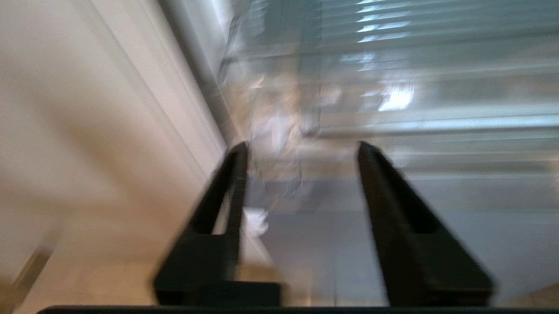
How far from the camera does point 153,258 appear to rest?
3.271 feet

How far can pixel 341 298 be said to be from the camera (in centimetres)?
86.2

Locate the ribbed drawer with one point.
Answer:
[415, 78]
